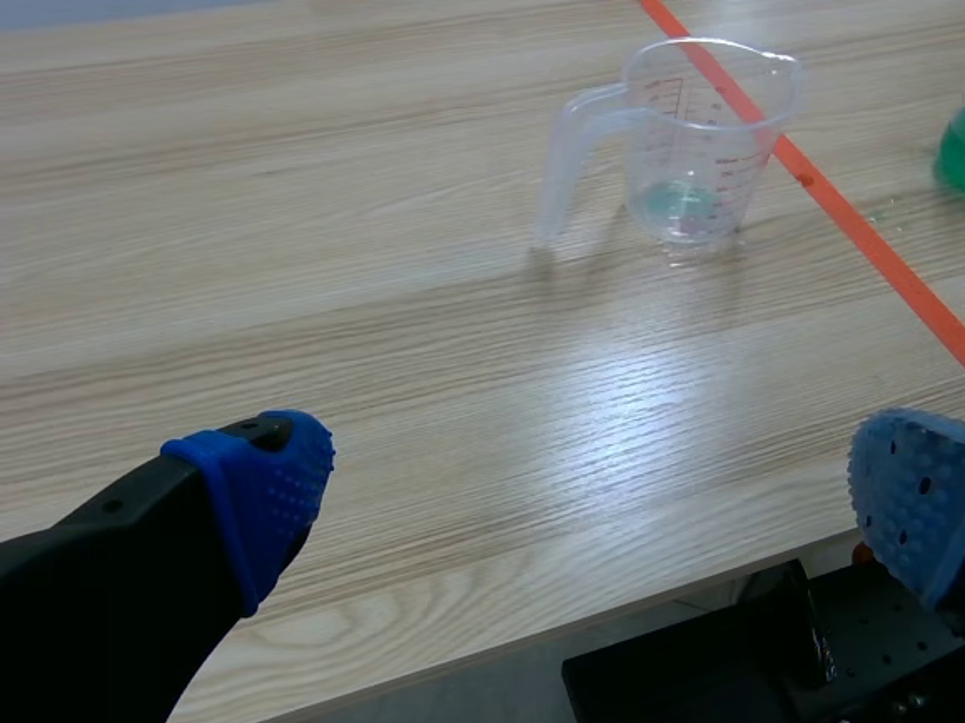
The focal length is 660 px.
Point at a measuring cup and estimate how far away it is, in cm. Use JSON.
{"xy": [698, 149], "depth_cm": 33.0}
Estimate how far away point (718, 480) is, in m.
0.30
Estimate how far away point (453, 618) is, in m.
0.27
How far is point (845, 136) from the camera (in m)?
0.47
